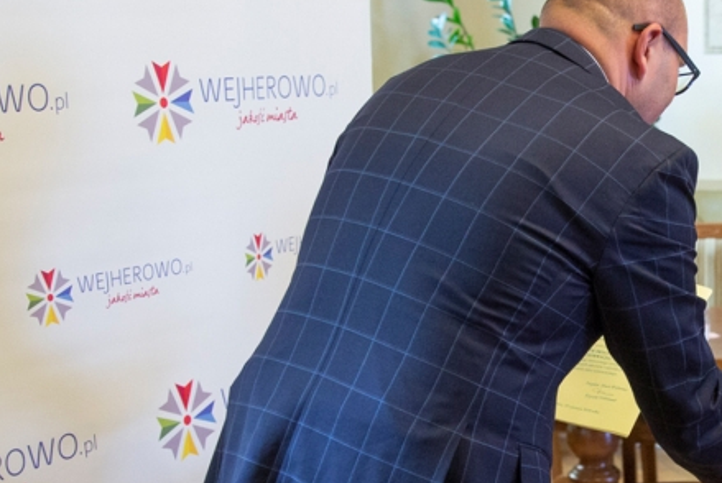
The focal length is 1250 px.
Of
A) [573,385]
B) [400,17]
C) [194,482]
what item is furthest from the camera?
[400,17]

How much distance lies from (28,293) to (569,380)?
34.0 inches

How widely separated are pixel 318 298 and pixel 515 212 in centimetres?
27

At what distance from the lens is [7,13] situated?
198 cm

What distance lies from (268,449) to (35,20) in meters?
0.87

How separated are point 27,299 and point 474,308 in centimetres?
89

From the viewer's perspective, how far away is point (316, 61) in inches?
99.4

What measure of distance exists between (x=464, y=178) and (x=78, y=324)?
912 mm

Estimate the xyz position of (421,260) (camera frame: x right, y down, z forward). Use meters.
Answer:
(0.07, 0.02, 1.42)

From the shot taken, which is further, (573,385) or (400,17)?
(400,17)

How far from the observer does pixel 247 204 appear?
7.91 feet

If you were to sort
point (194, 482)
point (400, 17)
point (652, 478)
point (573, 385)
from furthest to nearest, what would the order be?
point (400, 17)
point (652, 478)
point (194, 482)
point (573, 385)

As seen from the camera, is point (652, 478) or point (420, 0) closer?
point (652, 478)

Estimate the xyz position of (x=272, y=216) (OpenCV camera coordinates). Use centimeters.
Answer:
(-17, -5, 246)

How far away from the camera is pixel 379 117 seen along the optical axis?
1.55 m

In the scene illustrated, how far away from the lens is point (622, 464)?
14.2 feet

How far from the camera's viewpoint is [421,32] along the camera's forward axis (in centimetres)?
512

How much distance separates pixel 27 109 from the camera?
6.60 ft

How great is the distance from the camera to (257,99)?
240 centimetres

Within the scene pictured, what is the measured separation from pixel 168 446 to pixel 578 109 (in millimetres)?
1139

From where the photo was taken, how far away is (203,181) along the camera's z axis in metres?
2.32

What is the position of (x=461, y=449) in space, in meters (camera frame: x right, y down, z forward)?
(0.11, 0.23, 1.40)

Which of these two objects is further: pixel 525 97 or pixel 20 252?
pixel 20 252
